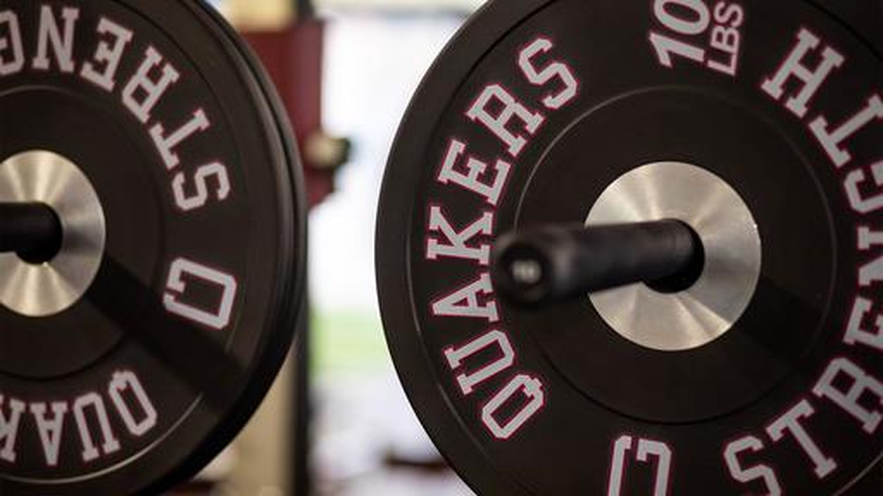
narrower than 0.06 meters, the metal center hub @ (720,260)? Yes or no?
no

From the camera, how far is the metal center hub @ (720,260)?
about 1324 millimeters

